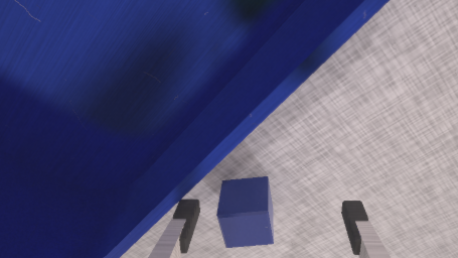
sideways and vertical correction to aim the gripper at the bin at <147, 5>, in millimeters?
left 52mm and up 84mm
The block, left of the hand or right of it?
left
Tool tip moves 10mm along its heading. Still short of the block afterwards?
yep
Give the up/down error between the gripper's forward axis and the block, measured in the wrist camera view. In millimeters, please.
down 20mm
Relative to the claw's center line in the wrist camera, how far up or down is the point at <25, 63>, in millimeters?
up 58mm
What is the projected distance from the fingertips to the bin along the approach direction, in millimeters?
23mm
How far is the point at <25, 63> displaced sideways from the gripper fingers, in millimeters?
left 113mm
